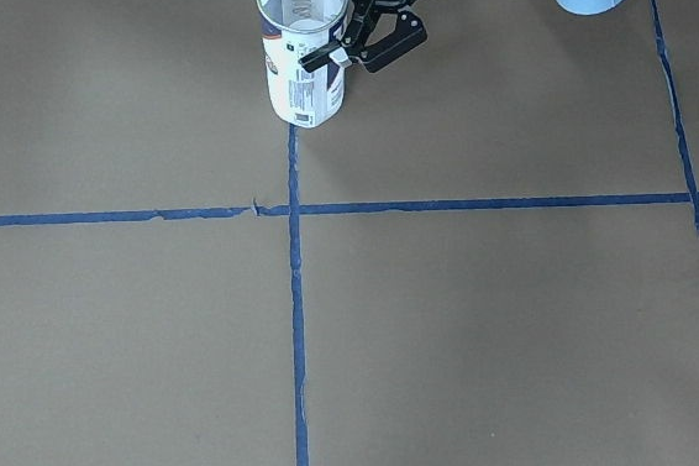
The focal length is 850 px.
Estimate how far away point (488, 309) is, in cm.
80.4
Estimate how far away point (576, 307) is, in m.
0.81
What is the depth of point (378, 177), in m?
0.85
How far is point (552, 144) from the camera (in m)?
0.88
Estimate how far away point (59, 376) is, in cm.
76.2
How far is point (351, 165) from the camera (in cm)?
85.3
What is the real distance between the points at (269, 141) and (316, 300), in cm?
16.8
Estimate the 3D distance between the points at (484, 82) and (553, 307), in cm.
24.0
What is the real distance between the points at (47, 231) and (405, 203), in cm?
34.6
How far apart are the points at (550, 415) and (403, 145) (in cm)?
28.8
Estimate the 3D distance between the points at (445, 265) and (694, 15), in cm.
40.6
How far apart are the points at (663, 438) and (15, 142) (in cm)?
67.0
